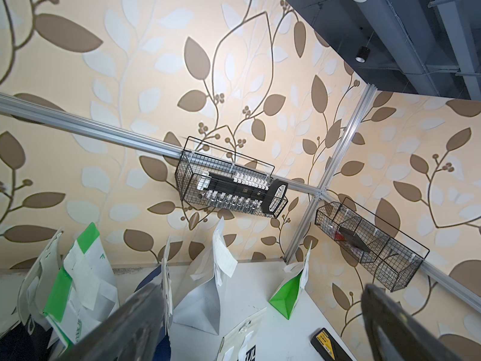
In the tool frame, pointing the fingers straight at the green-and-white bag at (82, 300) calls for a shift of 316 mm left and 250 mm down.
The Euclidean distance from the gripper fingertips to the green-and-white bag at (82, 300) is 436 mm.
